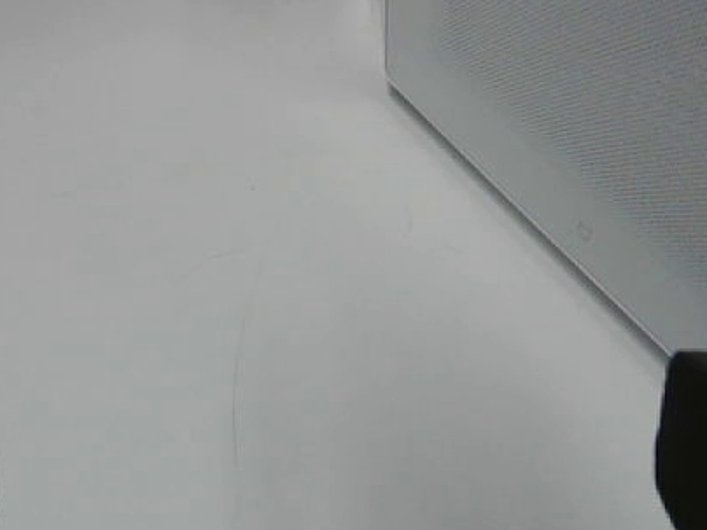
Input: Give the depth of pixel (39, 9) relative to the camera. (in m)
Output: 0.625
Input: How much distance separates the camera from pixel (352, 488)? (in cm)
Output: 38.1
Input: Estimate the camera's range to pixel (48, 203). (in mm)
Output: 499
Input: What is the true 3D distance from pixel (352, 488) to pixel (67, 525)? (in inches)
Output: 4.9
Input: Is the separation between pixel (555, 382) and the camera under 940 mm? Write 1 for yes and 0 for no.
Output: 1
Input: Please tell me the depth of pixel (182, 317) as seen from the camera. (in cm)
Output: 44.3
